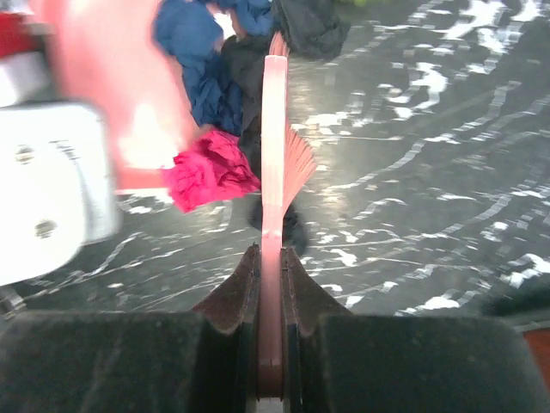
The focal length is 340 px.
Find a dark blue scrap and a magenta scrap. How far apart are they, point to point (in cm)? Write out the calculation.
Dark blue scrap: at (202, 60), depth ~ 22.9 cm
Magenta scrap: at (210, 168), depth ~ 23.5 cm
Difference across the image ~ 7.3 cm
Depth difference = 23.5 - 22.9 = 0.6 cm
Total distance = sqrt(difference across the image**2 + depth difference**2) = sqrt(7.3**2 + 0.6**2) = 7.3 cm
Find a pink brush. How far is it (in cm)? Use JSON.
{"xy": [273, 146], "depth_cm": 14.1}
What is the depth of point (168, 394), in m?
0.04
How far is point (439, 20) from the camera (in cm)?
23.2
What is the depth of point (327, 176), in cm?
26.6
